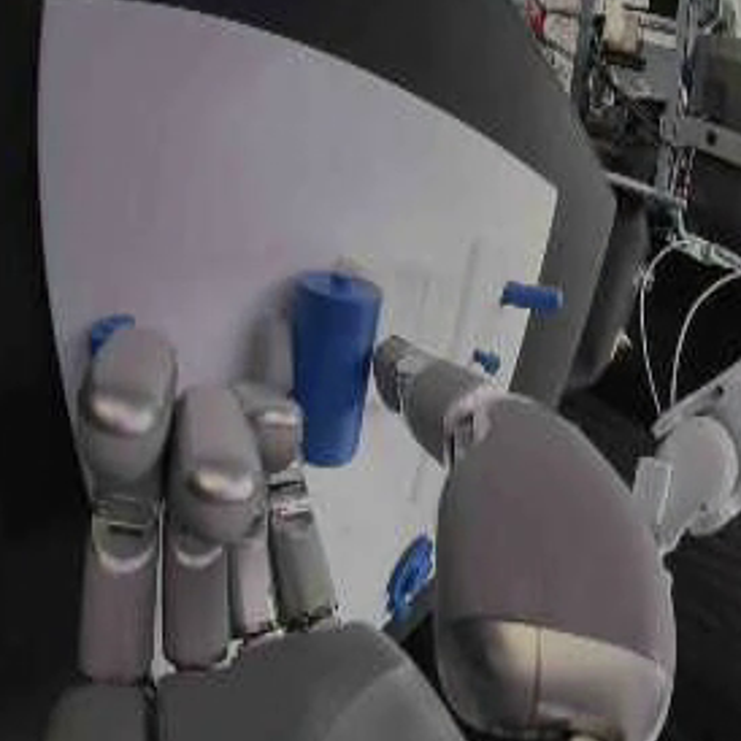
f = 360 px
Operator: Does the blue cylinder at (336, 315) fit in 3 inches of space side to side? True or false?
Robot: True.
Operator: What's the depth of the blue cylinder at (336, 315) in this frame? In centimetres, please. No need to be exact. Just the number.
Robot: 13
